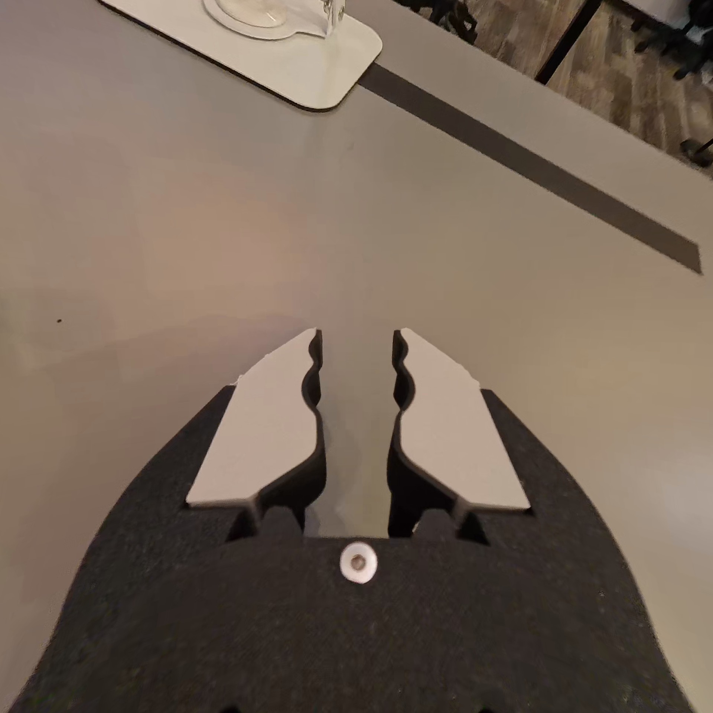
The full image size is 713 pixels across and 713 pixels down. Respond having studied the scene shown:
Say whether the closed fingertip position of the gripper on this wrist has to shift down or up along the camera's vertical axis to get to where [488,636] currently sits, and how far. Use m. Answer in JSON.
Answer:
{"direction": "down", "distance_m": 0.050}

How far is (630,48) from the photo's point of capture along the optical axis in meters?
2.49

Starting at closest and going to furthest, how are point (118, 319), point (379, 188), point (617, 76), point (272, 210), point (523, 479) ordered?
point (523, 479)
point (118, 319)
point (272, 210)
point (379, 188)
point (617, 76)

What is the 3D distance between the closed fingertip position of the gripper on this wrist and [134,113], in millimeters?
243

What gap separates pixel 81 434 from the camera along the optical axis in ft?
0.47

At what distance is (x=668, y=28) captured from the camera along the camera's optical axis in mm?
2621

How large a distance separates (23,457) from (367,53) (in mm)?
423

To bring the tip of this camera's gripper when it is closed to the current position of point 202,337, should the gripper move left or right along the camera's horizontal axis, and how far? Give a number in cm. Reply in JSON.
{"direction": "left", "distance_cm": 9.0}

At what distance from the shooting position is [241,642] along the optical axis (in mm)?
41

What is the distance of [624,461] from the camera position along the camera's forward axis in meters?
0.21

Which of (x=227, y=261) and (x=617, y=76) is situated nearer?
(x=227, y=261)

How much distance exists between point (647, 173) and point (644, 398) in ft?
0.99

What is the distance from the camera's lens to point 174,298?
177mm

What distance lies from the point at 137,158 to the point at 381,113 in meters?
0.21

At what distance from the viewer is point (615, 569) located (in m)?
0.05

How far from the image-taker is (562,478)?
6.7 cm

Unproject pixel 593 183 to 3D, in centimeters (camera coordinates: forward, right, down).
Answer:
(32.1, 25.5, -18.6)

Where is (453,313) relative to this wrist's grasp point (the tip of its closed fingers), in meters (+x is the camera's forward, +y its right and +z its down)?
(0.077, 0.071, -0.021)

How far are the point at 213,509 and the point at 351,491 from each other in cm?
11.4

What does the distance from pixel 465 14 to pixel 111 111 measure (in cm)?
238.7

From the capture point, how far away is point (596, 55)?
7.493 feet

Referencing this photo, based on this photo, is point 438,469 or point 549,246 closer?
point 438,469

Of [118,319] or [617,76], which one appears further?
[617,76]

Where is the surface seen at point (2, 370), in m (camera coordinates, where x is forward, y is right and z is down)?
(0.146, -0.172, 0.007)

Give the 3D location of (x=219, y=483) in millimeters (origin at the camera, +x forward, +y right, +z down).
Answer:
(65, -30, 28)

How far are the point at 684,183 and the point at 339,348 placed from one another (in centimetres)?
49.5

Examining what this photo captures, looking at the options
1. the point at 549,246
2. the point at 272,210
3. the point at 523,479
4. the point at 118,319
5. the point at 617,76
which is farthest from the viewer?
the point at 617,76
